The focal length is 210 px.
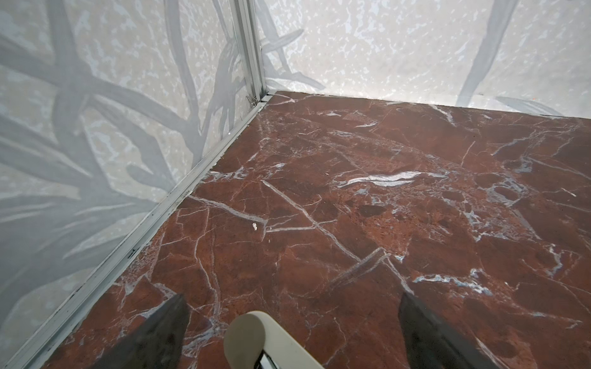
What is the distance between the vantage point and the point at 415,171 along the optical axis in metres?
0.258

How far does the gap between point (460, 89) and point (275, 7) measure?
344 millimetres

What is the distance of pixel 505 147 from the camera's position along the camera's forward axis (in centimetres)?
27.5

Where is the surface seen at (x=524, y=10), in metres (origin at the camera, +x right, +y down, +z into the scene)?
(0.301, -0.214, 0.284)

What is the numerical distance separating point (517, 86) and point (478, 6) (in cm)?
13.4

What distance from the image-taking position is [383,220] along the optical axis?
21.6 centimetres

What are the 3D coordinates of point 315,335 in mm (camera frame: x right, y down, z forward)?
(14, 102, 156)

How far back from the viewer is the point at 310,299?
0.562ft

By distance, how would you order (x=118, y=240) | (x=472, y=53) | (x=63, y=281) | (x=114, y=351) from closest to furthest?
(x=114, y=351)
(x=63, y=281)
(x=118, y=240)
(x=472, y=53)

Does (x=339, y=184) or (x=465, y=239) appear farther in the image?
(x=339, y=184)

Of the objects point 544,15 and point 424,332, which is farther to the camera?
point 544,15

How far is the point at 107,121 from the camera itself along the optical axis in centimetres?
24.1

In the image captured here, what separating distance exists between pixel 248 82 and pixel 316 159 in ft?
0.894

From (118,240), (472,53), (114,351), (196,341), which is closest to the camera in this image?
(114,351)

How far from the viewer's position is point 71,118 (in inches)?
8.33

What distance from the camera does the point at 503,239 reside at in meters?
0.194

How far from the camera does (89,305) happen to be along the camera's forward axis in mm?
180

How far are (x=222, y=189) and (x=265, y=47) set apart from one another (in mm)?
314

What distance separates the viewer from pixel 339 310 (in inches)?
6.49

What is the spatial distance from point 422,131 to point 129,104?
15.26 inches

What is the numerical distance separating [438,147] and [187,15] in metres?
0.389

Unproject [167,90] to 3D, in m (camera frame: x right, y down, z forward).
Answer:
(-0.181, -0.124, 0.300)

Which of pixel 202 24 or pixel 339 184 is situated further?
pixel 202 24
